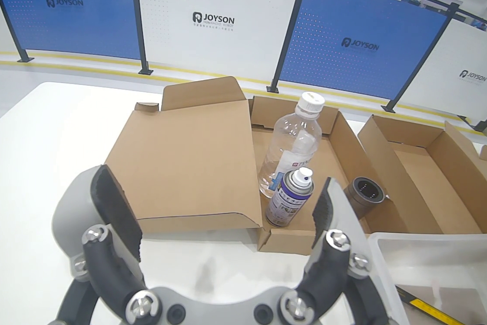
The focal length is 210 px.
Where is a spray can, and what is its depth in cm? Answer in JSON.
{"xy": [289, 199], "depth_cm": 27.7}
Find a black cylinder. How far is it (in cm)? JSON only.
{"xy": [364, 192], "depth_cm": 32.4}
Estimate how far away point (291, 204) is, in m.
0.28
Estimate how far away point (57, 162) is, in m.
0.37
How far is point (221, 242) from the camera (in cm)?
30.7
